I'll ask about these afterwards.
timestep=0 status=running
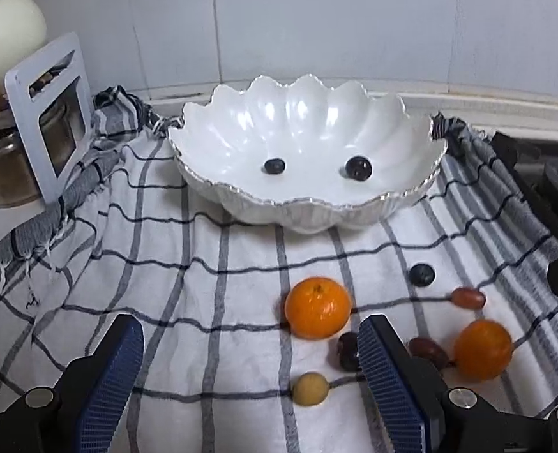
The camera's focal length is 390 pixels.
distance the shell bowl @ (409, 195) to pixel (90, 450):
305 mm
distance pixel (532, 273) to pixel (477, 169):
156 mm
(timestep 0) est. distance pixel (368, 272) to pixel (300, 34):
339 mm
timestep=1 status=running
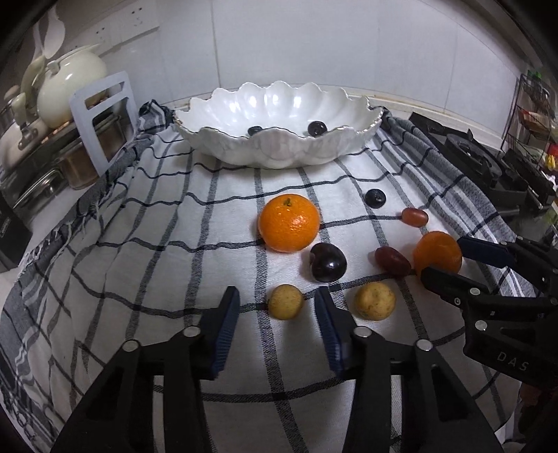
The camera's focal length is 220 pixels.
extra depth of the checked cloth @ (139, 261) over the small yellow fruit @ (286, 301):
38 mm
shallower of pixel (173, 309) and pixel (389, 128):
pixel (173, 309)
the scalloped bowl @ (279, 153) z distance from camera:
193 mm
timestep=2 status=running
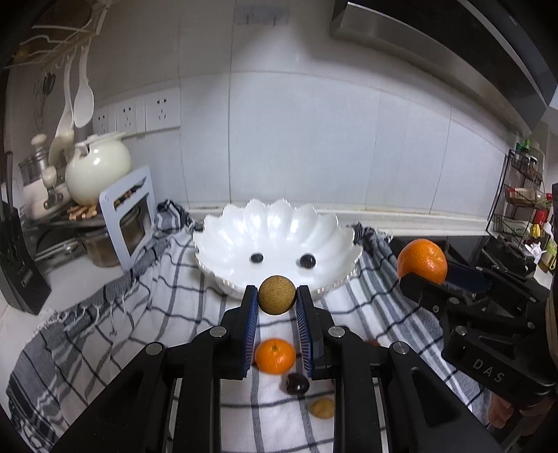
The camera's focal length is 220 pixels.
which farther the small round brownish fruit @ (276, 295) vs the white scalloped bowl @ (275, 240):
the white scalloped bowl
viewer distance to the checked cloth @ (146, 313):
275 mm
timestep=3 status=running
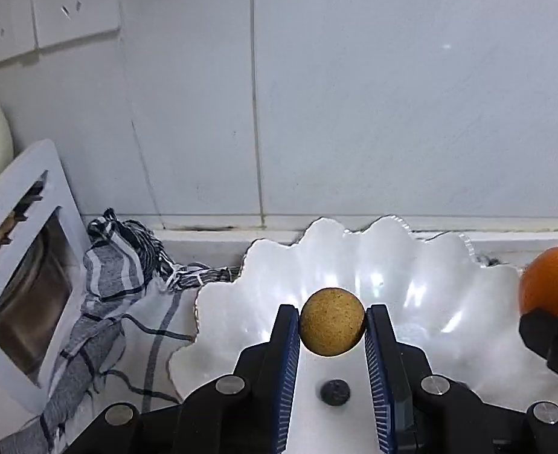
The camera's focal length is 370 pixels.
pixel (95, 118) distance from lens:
301 mm
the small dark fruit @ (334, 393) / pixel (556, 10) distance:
360 mm
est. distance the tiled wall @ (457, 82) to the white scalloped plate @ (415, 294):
192 mm
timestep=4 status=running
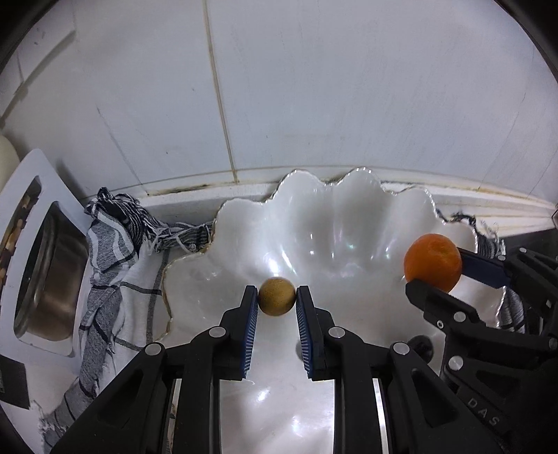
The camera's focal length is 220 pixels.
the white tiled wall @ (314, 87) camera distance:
130 mm
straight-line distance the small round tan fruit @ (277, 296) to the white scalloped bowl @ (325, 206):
103 mm
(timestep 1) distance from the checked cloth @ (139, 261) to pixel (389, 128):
426 mm
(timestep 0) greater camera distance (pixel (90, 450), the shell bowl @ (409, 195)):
the shell bowl @ (409, 195)
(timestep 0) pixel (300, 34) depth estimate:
487 mm
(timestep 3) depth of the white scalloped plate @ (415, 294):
322 mm
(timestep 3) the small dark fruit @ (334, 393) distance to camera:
255 mm
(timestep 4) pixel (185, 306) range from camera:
128 mm
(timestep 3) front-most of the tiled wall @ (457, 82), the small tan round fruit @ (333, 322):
the small tan round fruit
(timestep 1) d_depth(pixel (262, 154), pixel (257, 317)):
59 mm
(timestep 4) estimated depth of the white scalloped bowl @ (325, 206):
185 mm
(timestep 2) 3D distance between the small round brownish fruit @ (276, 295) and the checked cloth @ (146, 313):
272 mm
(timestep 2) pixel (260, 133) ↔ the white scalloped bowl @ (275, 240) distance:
234 mm
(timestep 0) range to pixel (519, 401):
230 mm
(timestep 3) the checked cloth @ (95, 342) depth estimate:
290 mm
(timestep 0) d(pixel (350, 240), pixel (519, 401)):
210 mm
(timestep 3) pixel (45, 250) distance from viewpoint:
300 mm
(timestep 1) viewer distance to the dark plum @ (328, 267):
140 mm
